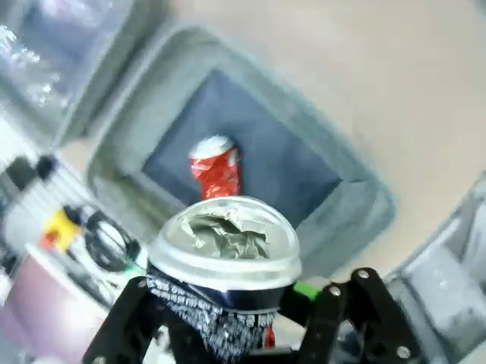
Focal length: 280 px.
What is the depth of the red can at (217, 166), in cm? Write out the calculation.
Real span ≈ 5.5 cm
Opposite edges: (191, 170), (239, 163)
Span in pixels = sqrt((239 - 191)^2 + (170 - 163)^2) = 49 px
Depth = focal length * real span / span in pixels = 280 * 5.5 / 49 = 31.4 cm
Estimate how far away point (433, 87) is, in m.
0.282
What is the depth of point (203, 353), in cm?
8.1
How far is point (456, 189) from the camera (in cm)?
32.1
